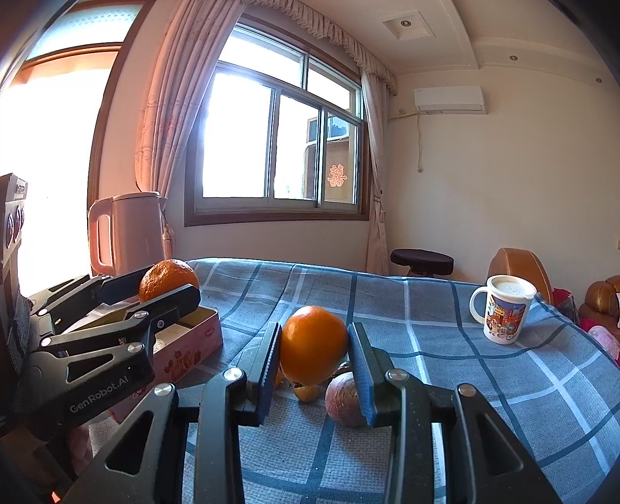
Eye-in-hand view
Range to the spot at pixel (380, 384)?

2.8 in.

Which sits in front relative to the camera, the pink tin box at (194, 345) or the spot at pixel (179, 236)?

The pink tin box at (194, 345).

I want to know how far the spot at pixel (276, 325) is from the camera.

4.5 in.

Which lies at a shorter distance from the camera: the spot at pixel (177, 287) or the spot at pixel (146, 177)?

The spot at pixel (177, 287).

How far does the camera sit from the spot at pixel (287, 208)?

66.4 in.

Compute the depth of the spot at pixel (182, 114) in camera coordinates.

33.1 in.

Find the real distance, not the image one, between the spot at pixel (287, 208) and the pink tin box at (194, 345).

60.2 in.

